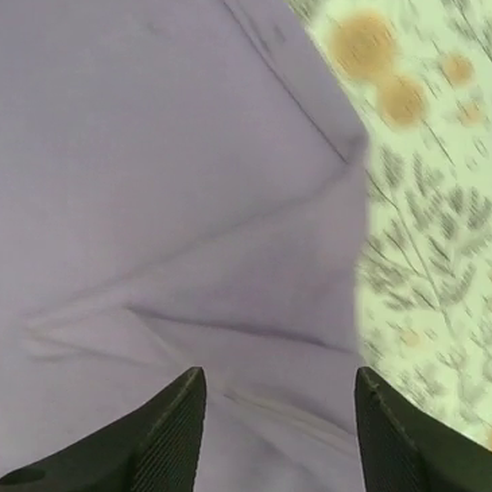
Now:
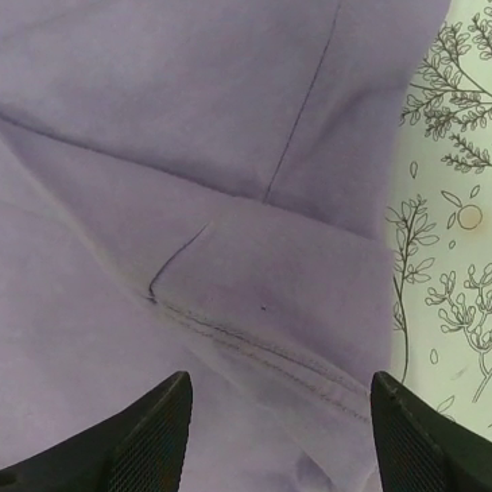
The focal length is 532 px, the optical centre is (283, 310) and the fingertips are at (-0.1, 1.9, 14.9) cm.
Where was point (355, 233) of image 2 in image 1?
[339, 350]
